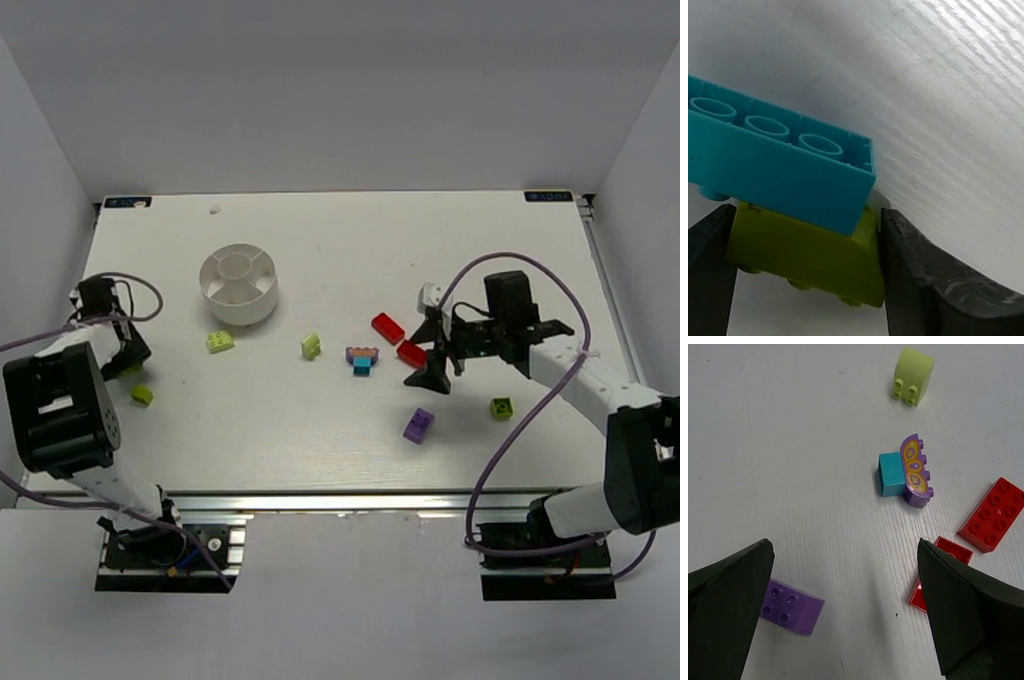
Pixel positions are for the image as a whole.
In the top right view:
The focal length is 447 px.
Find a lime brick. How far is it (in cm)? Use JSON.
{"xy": [811, 257], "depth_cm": 12.7}
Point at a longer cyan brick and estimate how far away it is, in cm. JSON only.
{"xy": [756, 152], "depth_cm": 11.3}
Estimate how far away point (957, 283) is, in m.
0.083
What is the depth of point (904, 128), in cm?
14.0
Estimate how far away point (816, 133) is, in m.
0.134
